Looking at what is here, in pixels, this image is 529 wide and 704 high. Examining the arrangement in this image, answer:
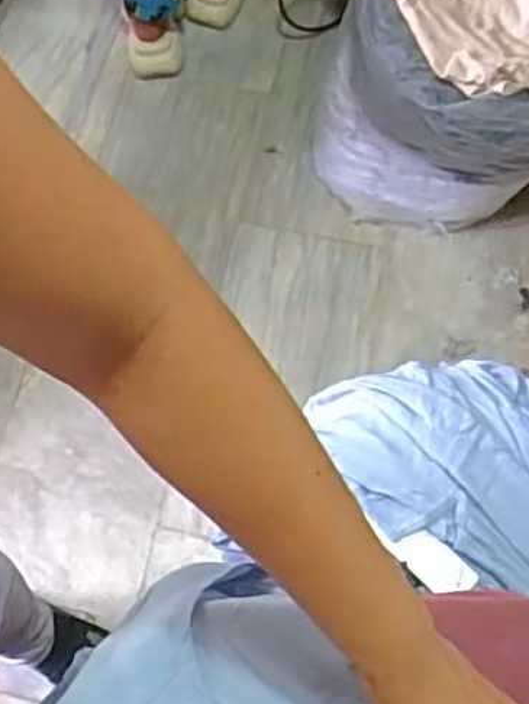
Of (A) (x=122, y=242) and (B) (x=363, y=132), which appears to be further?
(B) (x=363, y=132)

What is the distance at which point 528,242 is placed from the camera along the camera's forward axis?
1525mm

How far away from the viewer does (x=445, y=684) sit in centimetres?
40.5

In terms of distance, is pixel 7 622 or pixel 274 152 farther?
pixel 274 152

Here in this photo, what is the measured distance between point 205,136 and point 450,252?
1.752 ft

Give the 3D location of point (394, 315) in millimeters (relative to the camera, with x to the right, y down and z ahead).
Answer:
(235, -67, 1467)

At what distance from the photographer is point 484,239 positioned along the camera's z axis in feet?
5.020

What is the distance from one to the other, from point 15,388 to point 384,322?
2.202 ft

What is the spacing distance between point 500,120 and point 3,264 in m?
1.134

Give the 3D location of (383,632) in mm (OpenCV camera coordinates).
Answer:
(56, 132, 383)

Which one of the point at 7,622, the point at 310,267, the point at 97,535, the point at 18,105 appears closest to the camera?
the point at 18,105

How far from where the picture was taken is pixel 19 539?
1.323 metres

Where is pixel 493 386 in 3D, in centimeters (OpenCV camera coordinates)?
(25.1, 3.7, 89.5)

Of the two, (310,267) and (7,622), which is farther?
(310,267)

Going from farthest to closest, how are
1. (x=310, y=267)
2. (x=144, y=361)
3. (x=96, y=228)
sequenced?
(x=310, y=267) > (x=144, y=361) > (x=96, y=228)

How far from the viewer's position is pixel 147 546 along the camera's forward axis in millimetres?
1314

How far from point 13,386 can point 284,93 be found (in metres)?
0.771

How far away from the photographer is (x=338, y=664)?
49.9 cm

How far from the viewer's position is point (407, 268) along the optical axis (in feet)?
4.897

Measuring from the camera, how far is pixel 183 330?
33.2cm

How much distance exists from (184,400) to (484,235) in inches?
51.25

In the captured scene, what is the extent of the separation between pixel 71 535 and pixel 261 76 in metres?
0.964

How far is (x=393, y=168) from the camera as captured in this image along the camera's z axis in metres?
1.429
